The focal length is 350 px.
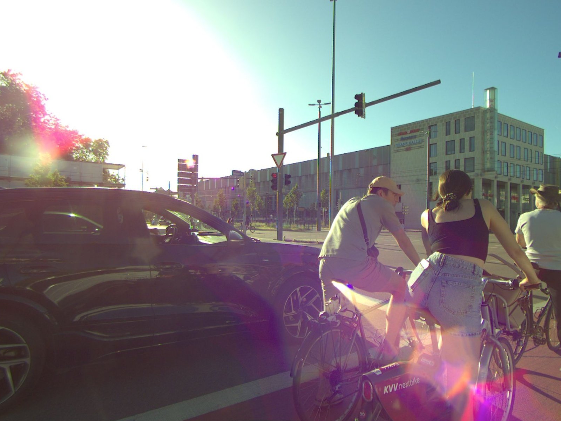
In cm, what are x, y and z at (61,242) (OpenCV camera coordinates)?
(-174, 24, 266)

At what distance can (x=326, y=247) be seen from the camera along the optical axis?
8.42ft

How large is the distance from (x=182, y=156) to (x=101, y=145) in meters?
39.1

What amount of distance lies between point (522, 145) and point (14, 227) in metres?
87.3

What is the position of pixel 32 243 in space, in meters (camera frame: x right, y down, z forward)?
(-1.91, 0.24, 2.57)

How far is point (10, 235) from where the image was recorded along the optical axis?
8.66 ft

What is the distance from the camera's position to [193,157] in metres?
33.0

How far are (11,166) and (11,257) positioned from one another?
4757cm

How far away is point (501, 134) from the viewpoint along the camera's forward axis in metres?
67.1

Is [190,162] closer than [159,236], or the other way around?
[159,236]

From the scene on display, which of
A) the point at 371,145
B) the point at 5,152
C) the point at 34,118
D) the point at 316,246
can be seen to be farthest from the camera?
the point at 371,145

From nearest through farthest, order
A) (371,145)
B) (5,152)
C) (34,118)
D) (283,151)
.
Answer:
1. (283,151)
2. (5,152)
3. (34,118)
4. (371,145)

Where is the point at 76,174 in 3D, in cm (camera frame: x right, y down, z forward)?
(-2620, -441, 4315)

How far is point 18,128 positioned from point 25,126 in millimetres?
2706

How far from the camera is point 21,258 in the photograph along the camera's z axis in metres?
2.47

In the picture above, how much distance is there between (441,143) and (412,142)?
5857mm

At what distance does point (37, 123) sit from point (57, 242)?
54.6 m

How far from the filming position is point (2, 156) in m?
38.7

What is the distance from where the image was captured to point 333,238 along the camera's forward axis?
8.37 ft

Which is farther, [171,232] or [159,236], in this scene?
[159,236]

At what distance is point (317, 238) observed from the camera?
270 centimetres

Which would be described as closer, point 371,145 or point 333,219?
point 333,219

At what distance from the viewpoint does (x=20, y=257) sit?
2477 mm
